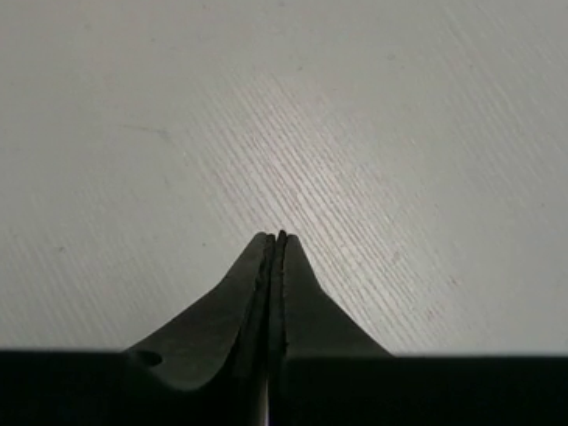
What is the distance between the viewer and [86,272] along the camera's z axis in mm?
312

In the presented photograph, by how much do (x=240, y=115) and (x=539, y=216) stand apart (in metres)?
0.17

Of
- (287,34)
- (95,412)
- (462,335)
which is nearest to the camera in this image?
(95,412)

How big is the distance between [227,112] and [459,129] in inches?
5.11

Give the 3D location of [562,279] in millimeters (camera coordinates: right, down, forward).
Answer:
(152, 36, 328)

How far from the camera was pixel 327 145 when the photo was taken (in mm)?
332

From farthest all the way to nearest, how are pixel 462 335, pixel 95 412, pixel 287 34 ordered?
1. pixel 287 34
2. pixel 462 335
3. pixel 95 412

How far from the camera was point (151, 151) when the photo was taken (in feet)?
1.07

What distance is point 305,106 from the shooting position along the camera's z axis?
335mm

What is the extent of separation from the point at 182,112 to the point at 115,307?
0.352ft

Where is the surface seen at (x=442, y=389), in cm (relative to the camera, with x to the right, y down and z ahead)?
(0.9, 1.0, 3.4)

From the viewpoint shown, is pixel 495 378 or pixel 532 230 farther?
pixel 532 230

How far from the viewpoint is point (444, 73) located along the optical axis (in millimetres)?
344

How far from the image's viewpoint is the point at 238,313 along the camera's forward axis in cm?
9.6

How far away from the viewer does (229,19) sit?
1.119ft

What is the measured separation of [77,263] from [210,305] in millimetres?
231

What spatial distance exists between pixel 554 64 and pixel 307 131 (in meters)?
0.15

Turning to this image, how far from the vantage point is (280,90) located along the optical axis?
336 mm

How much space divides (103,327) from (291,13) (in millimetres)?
199

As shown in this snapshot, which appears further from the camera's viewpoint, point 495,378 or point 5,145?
point 5,145

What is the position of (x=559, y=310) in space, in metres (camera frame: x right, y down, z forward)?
(0.148, 0.052, 0.325)

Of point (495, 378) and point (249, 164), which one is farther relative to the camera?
point (249, 164)

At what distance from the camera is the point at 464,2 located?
353 millimetres
